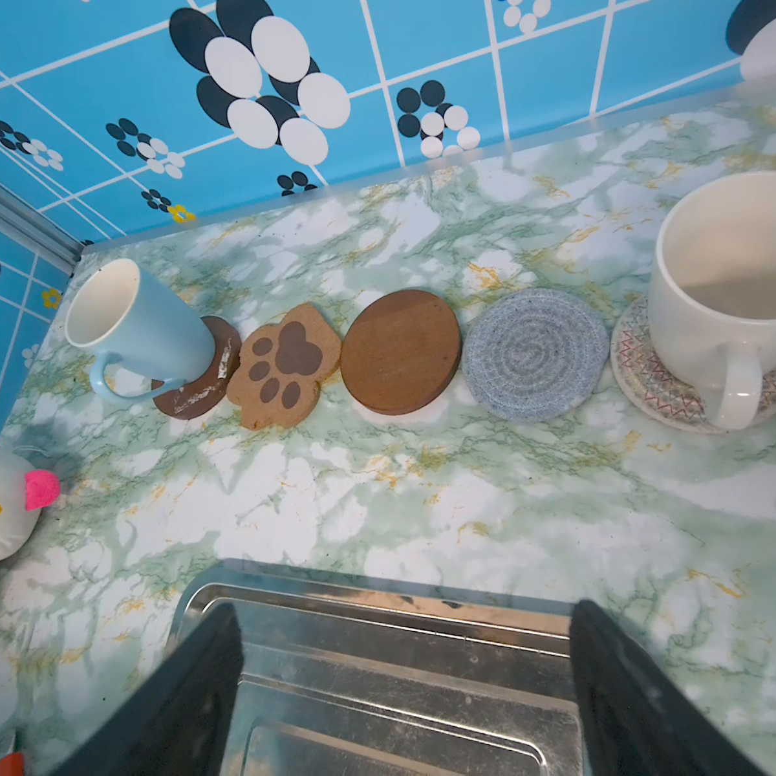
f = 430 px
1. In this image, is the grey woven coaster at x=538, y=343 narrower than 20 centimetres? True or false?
True
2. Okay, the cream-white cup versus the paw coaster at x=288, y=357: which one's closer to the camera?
The cream-white cup
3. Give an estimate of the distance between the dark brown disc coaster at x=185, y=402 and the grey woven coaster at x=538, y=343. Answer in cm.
35.0 centimetres
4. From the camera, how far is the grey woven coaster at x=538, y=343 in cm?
33.5 centimetres
